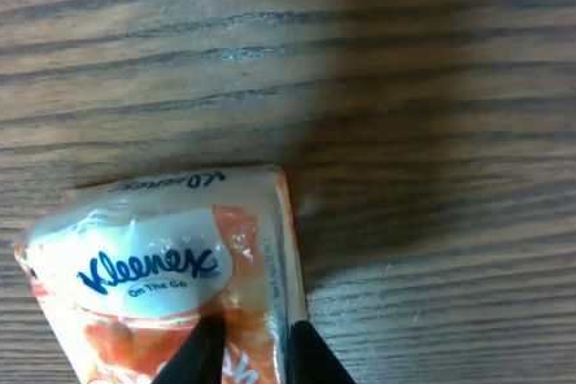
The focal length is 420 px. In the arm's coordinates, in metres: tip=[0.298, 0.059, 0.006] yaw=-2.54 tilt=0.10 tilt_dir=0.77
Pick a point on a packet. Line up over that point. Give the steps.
Packet: at (161, 251)
Where the gripper would land: (259, 340)
Gap right in the picture ≈ -0.018 m
Gap up in the picture ≈ 0.027 m
Picture right, in the arm's axes = (cos(yaw), sin(yaw)) = (cos(-2.54), sin(-2.54)) = (-0.824, -0.566)
Picture up, in the arm's axes = (-sin(yaw), cos(yaw)) = (0.566, -0.824)
Move = gap right × picture right + gap up × picture up = -0.018 × (-0.824, -0.566) + 0.027 × (0.566, -0.824) = (0.030, -0.012) m
Target = tip + move = (0.298, 0.059) + (0.030, -0.012) = (0.328, 0.047) m
Length of the move = √(0.030² + (-0.012)²) = 0.032 m
Already lined up (within 0.02 m)? 0.032 ≥ 0.02, so no
